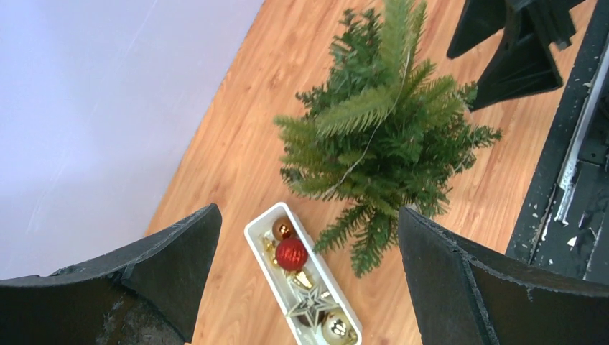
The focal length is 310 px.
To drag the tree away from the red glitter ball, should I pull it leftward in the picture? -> No.
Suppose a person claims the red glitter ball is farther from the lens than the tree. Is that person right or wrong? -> Right.
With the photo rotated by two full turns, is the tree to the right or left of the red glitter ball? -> Right.
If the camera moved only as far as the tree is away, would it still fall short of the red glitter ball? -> Yes.
